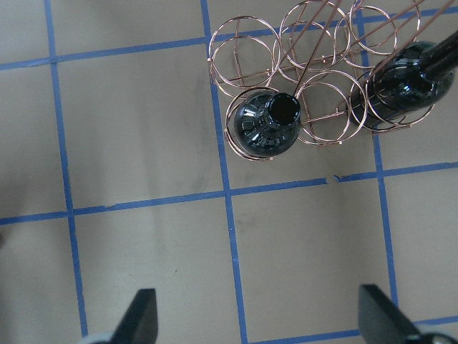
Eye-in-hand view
**Question:** Robot, how far forward along the gripper's pointing direction is the bottle located at (255, 125) from your fingertips?
**Answer:** 18.0 centimetres.

**Question:** To aim straight at the bottle located at (255, 125), how far up or down in the gripper's frame should the gripper travel?
**Answer:** Up by 8.9 centimetres.

